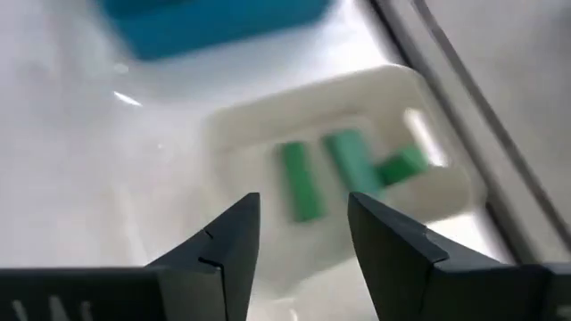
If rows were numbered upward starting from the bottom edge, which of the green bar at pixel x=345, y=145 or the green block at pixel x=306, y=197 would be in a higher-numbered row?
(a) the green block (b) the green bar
b
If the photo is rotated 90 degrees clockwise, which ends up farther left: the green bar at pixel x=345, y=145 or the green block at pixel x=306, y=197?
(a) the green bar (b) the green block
b
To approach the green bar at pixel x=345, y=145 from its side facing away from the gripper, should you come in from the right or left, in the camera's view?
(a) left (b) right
b
